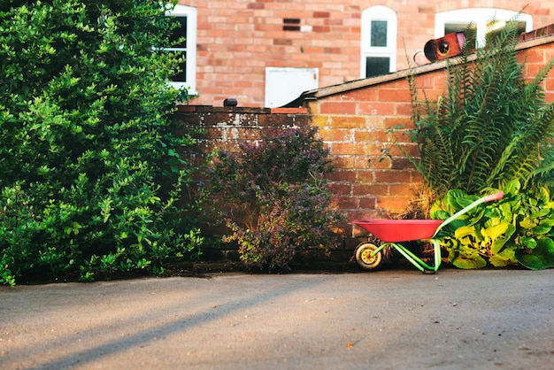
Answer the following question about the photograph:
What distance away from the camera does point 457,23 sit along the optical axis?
14.2 meters

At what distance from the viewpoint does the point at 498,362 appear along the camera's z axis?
13.1 feet

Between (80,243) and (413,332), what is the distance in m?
3.45

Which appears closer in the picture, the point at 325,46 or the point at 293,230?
the point at 293,230

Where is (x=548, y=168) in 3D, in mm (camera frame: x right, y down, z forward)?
(2617, -158, 7430)

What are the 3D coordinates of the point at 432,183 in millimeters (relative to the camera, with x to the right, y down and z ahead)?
(1607, -14, 7965)

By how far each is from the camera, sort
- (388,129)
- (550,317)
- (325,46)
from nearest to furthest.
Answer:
(550,317)
(388,129)
(325,46)

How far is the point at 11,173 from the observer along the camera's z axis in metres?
6.60

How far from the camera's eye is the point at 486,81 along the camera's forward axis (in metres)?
7.86

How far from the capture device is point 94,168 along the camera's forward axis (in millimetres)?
6941

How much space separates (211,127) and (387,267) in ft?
7.52

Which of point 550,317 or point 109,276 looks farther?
point 109,276

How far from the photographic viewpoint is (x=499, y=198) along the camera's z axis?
23.1ft

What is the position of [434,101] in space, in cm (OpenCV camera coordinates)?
(167, -89, 819)

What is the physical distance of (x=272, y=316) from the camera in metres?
5.18

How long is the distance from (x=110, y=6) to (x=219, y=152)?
1692mm

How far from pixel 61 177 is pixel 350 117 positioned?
3.07m

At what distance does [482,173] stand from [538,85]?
3.67ft

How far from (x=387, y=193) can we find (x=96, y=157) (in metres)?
3.11

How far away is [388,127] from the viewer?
26.8ft

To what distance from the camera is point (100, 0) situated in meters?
6.97

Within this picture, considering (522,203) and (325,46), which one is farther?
(325,46)

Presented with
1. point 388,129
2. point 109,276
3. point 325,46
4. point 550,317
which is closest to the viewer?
point 550,317
